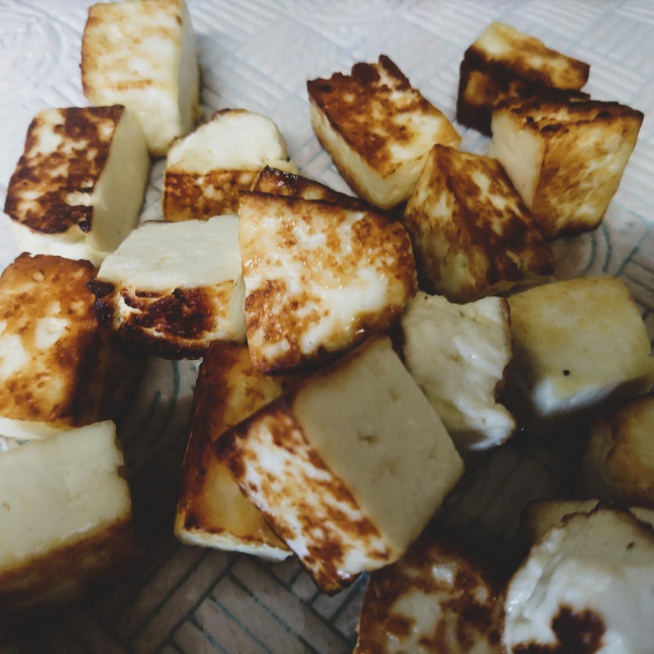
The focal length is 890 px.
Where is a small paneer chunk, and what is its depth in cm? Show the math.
Pixel: (345, 464)
Endpoints: (292, 548), (406, 370)
Apparent size = √((406 - 292)² + (548 - 370)²) = 211 px
Real size ≈ 2.7 cm
Distance from the camera = focal length × real size / apparent size = 890 × 2.7 / 211 = 11.4 cm
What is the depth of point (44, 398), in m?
0.133
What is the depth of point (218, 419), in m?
0.129
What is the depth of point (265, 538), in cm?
12.4
